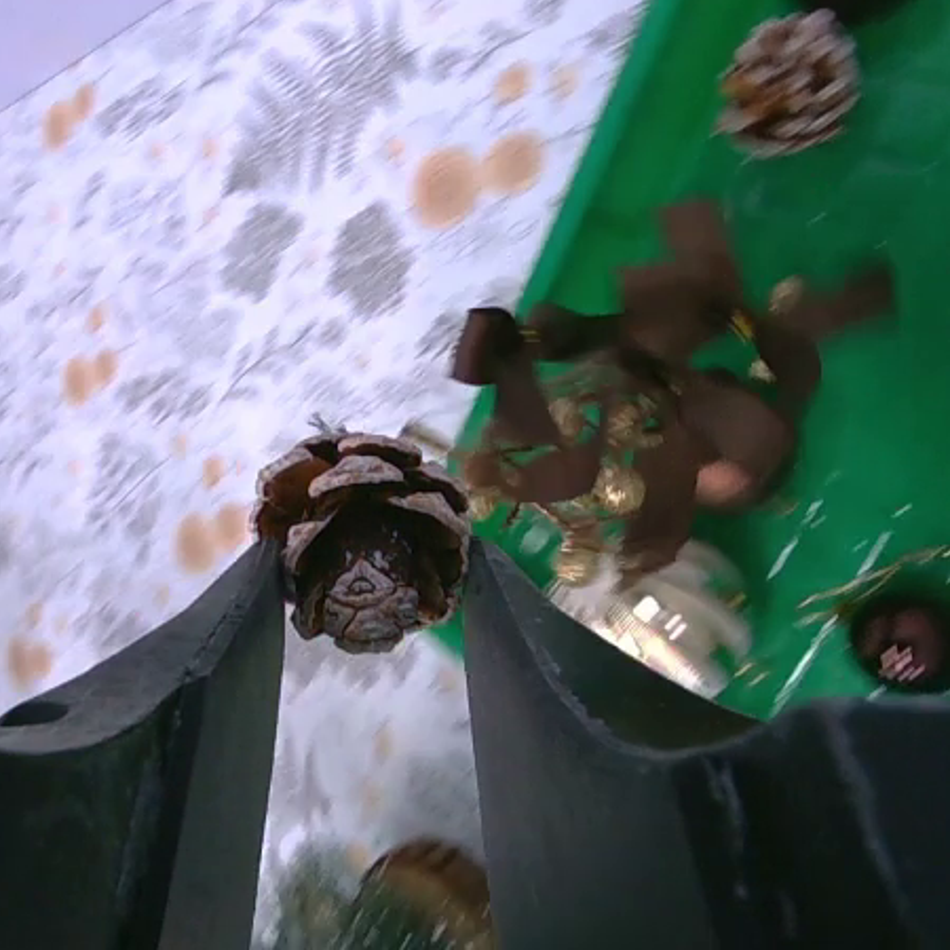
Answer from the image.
Side to side, the width of the pine cone at 368,526 is about 0.030 meters.
Between the pine cone at 368,526 and the gold glitter ball at 617,490, the one that lies farther from the camera is the gold glitter ball.
distance from the gold glitter ball at 617,490 to the pine cone at 368,526 is roughly 0.167 meters
